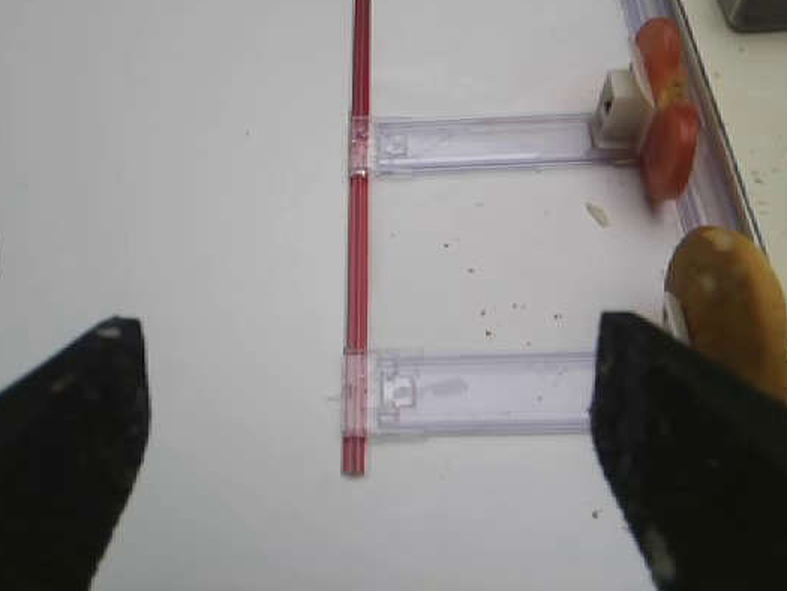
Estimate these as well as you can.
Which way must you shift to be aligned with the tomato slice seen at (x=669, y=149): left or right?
Right
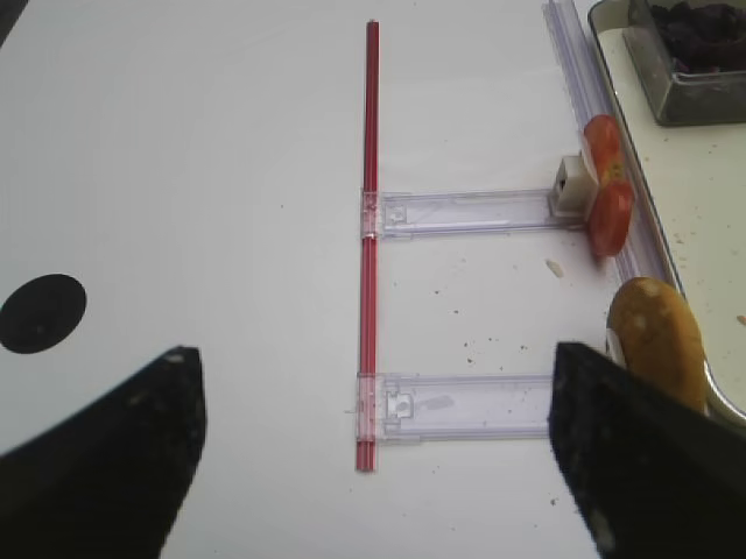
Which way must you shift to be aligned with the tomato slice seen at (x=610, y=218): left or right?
Right
